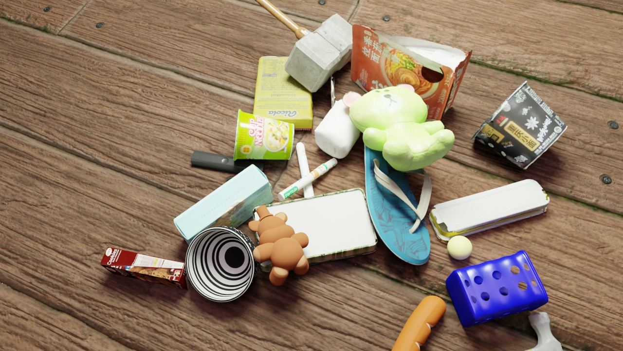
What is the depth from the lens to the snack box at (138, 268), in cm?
75.7
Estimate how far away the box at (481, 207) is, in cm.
79.4
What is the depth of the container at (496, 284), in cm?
69.6
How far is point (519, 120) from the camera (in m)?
0.76
